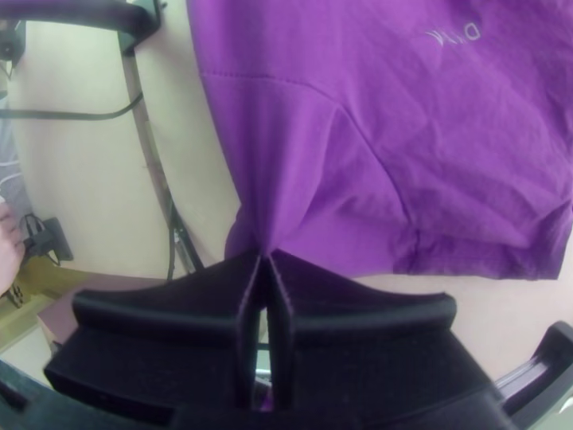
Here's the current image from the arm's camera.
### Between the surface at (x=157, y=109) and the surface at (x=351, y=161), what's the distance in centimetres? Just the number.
16.6

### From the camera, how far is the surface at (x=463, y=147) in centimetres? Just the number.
15.0

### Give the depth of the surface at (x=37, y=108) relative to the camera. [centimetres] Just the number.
25.8

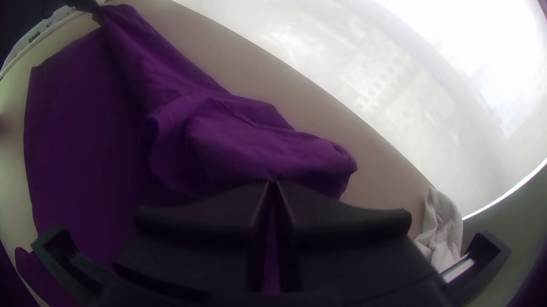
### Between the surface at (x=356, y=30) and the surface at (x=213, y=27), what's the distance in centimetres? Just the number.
34.8

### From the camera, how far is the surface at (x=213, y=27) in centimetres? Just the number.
39.1

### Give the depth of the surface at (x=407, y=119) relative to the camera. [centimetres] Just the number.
43.3

